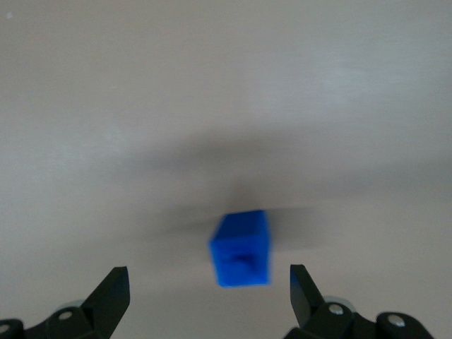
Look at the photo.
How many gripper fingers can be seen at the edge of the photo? Two gripper fingers can be seen.
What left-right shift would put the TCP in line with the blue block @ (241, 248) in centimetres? Right: 2.0 centimeters.
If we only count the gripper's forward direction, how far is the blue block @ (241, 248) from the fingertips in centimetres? 8.1 centimeters.
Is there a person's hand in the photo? No, there is no hand in view.
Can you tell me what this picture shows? A small blue block sits on a plain grey surface, with the dark fingers of a gripper reaching in from the bottom corners.
